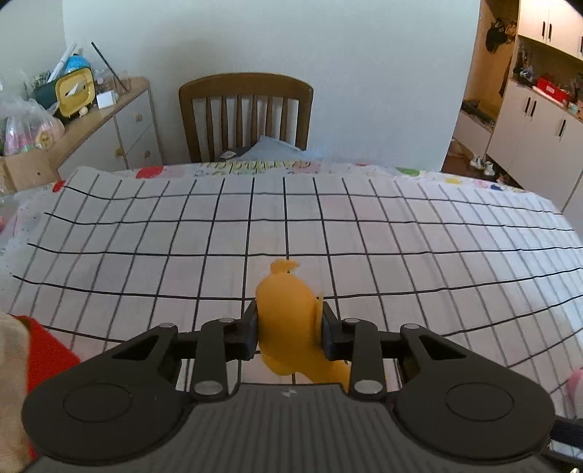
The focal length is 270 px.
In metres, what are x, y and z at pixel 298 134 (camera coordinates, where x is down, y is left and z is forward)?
(-0.355, -0.032, 0.850)

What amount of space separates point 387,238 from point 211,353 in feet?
0.797

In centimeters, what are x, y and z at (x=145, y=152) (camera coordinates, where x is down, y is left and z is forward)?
(-31.0, 49.0, 80.8)

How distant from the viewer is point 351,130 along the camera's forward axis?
102.0 centimetres

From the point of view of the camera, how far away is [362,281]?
9.41 inches

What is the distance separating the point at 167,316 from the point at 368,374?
0.188 meters

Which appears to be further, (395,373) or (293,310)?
(395,373)

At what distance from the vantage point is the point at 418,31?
2.342 feet

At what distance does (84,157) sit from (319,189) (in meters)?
0.523

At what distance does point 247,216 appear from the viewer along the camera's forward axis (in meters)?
0.293

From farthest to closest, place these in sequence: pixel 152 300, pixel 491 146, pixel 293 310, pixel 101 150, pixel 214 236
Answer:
pixel 491 146
pixel 101 150
pixel 214 236
pixel 152 300
pixel 293 310

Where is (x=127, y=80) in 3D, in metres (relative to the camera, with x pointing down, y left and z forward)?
(-0.573, 0.572, 0.714)

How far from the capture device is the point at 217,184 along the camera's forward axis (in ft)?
1.095

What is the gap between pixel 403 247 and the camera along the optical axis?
0.271m

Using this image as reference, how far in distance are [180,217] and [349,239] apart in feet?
0.607

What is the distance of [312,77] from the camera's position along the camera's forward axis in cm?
85.4

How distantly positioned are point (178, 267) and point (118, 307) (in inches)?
2.77

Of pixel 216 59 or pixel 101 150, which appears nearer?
pixel 101 150

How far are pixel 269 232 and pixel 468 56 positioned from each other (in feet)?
3.986

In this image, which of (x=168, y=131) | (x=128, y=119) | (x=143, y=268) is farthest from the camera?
(x=168, y=131)

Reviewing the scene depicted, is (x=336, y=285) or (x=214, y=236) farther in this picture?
(x=214, y=236)

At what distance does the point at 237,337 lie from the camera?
0.096 metres

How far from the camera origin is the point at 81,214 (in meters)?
0.280
